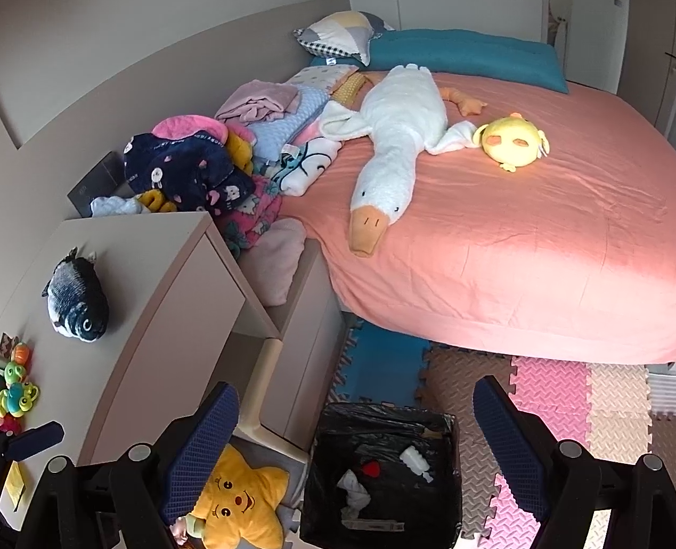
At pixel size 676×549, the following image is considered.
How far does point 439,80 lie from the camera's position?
52.80 inches

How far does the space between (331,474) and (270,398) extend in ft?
1.031

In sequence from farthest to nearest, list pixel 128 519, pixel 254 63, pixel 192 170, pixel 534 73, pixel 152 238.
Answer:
pixel 534 73 > pixel 254 63 > pixel 192 170 > pixel 152 238 > pixel 128 519

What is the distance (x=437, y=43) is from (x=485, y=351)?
1.529 meters

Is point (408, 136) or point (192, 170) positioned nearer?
point (192, 170)

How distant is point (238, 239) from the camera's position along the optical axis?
27.49 inches

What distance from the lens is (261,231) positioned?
2.441 ft

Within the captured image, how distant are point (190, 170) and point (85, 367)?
1.433ft

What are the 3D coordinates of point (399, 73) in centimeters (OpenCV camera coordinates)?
(20.4, -70.9, 97.4)

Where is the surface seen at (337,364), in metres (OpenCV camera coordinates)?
(-0.003, 0.291, 1.034)

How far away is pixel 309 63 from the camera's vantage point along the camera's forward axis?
156.4cm

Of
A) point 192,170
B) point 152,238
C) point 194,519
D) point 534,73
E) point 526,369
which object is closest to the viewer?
point 152,238

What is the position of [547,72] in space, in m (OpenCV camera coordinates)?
(1.068, -1.091, 1.202)

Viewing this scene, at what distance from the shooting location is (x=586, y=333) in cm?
70.5

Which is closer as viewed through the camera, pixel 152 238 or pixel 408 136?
pixel 152 238

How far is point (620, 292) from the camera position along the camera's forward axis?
1.911ft

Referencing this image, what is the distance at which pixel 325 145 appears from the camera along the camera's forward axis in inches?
35.48

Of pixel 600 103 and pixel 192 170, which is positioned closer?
pixel 192 170

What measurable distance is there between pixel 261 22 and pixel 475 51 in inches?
41.77

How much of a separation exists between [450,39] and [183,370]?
6.116 ft

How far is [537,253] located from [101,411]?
824 mm

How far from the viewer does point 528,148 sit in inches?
29.72

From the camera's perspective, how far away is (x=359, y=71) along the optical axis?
1.473 m
